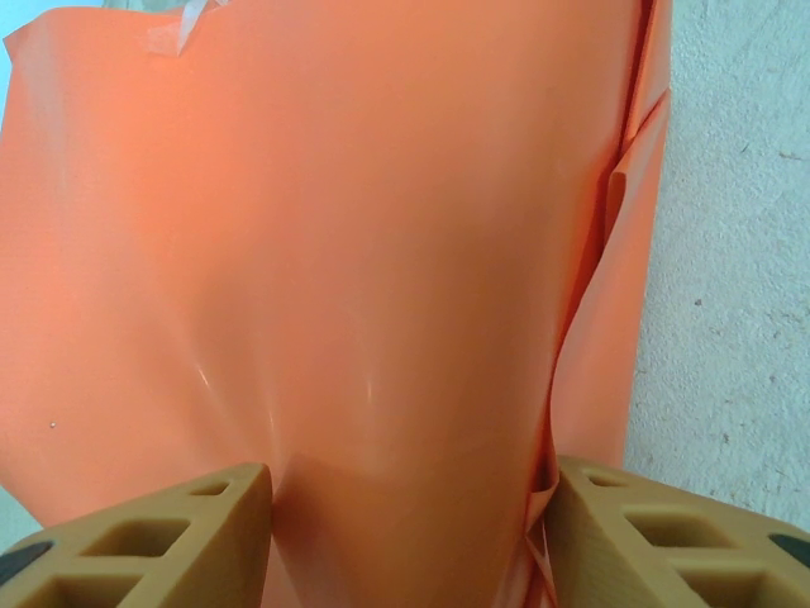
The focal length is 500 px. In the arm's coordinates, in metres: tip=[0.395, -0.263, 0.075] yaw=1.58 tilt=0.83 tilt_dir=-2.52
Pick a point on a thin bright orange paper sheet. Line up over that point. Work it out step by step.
Thin bright orange paper sheet: at (333, 246)
Going straight down, the gripper lands at: (404, 480)
Error right in the image ≈ -0.012 m
Error up in the image ≈ 0.045 m
Image right, in the arm's axes = (cos(yaw), sin(yaw)) = (cos(1.58), sin(1.58)) = (-0.009, 1.000)
Image up, in the arm's axes = (-sin(yaw), cos(yaw)) = (-1.000, -0.009)
Move = error right × image right + error up × image up = -0.012 × (-0.009, 1.000) + 0.045 × (-1.000, -0.009) = (-0.045, -0.012) m
New position = tip + move = (0.395, -0.263) + (-0.045, -0.012) = (0.350, -0.275) m
Length of the move = √((-0.045)² + (-0.012)²) = 0.047 m
Lined up before moving (within 0.02 m)? 0.047 ≥ 0.02, so no
